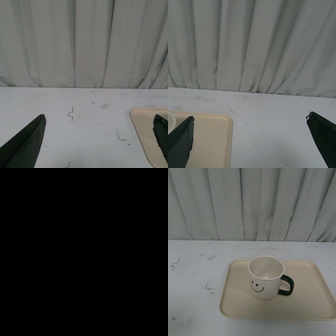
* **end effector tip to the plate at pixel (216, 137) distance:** 35 centimetres
